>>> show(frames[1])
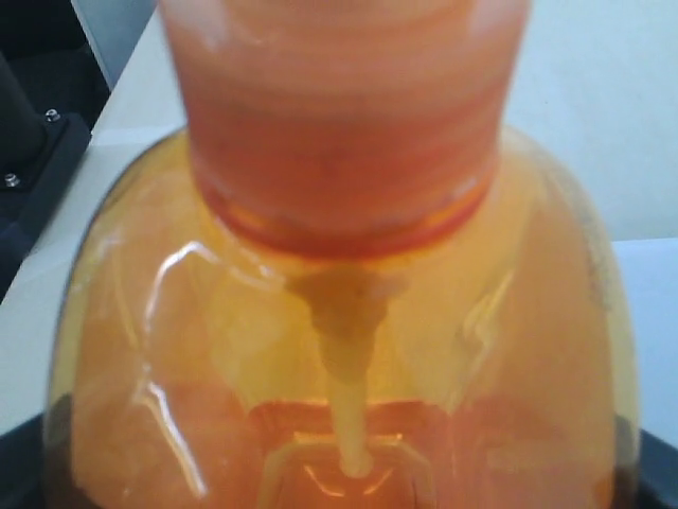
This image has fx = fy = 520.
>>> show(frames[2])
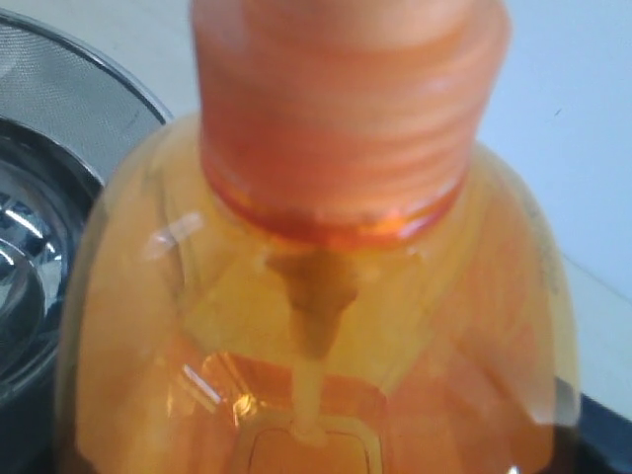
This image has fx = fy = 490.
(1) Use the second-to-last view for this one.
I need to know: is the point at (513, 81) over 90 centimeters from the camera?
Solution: No
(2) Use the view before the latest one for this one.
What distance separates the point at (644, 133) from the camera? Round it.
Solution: Its depth is about 37 centimeters.
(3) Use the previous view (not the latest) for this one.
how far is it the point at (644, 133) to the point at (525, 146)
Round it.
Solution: They're about 8 centimeters apart.
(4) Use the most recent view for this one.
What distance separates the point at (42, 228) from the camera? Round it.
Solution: About 21 centimeters from the camera.
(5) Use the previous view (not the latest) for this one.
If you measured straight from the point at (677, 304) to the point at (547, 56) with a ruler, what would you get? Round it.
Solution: I get 26 centimeters.
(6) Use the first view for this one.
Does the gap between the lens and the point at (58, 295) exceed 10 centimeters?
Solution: Yes
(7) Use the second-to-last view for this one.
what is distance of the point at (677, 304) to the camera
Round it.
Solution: That's 28 centimeters.
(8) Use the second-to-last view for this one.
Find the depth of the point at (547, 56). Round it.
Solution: The point at (547, 56) sits about 45 centimeters away.
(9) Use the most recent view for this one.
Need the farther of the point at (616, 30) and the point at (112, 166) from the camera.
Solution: Looks like the point at (616, 30).
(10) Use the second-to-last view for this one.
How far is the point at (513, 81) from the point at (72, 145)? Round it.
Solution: Around 34 centimeters, point to point.
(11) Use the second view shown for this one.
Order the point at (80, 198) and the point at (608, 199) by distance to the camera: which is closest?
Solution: The point at (80, 198) is closer.
